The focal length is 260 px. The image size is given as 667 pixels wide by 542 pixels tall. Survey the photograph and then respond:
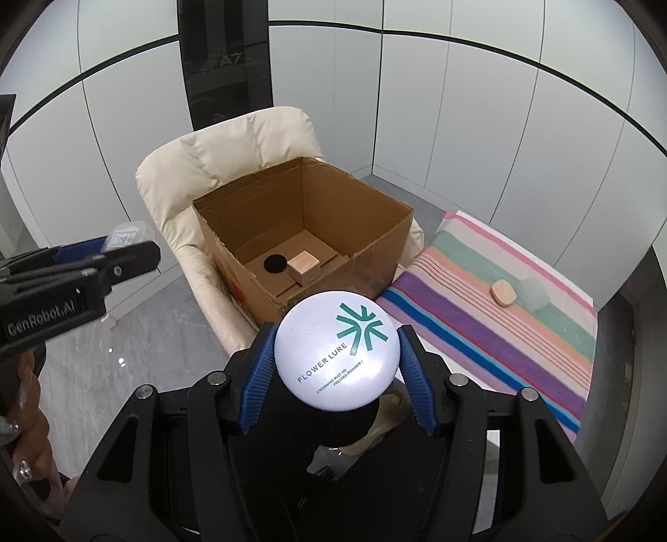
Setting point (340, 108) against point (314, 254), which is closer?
point (314, 254)

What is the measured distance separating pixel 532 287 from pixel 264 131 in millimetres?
795

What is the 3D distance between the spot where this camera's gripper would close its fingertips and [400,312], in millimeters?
372

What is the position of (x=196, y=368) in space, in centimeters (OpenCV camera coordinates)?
(-52.0, 39.4, 80.4)

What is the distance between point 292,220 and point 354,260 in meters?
0.356

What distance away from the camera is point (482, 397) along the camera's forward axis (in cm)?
6.1

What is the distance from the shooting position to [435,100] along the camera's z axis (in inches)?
43.62

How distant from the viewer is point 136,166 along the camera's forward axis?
2.245 ft

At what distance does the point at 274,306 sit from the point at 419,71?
1.443 metres

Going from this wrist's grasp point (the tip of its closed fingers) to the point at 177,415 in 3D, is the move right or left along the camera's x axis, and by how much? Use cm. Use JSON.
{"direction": "left", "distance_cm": 4.9}

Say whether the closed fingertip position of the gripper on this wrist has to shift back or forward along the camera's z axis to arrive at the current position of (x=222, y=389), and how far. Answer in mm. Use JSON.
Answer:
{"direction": "back", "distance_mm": 62}

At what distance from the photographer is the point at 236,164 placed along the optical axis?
0.602 m

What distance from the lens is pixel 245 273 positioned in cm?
31.5

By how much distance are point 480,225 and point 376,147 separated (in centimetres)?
116.6

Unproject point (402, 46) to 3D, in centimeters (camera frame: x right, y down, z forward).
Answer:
(37.8, -121.1, 101.7)

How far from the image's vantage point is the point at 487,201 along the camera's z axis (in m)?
1.217

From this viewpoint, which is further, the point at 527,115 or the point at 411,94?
the point at 411,94

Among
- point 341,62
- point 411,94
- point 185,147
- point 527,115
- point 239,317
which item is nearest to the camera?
point 239,317

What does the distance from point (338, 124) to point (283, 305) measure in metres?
1.306

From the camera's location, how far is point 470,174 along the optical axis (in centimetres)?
121.6

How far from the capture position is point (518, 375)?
368mm

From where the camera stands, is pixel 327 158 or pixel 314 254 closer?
pixel 314 254

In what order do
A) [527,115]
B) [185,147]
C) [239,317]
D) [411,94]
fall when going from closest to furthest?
[239,317] < [185,147] < [527,115] < [411,94]

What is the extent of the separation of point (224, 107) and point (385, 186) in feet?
3.747

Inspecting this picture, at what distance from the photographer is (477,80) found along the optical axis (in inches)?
34.05

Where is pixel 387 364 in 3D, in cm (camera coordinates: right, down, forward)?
(2.2, 4.3, 10.2)

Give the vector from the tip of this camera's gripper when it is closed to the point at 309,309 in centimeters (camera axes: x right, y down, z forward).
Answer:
(-1.3, -1.5, -1.3)
